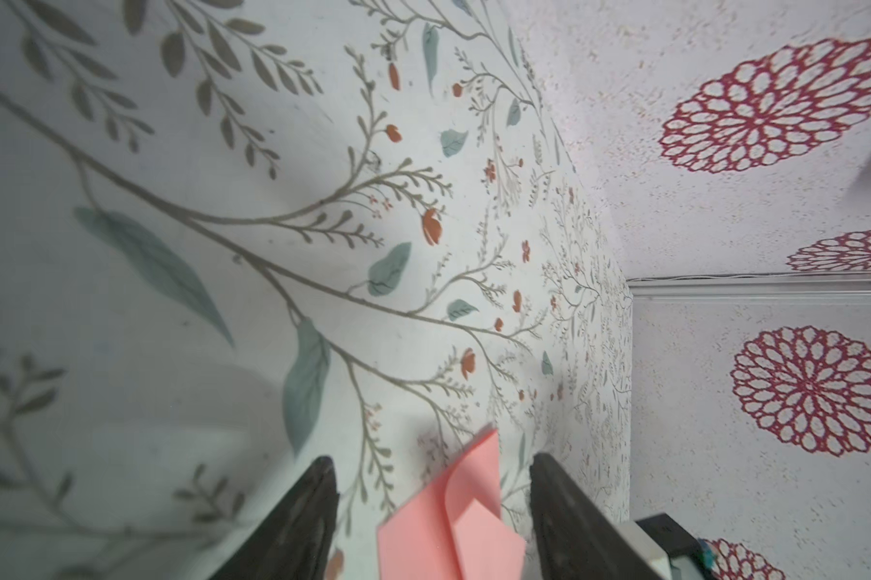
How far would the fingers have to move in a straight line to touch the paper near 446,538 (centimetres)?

9.8 cm

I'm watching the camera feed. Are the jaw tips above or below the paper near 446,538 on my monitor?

above

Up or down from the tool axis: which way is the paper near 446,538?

down

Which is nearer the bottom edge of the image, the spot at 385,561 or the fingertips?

the spot at 385,561

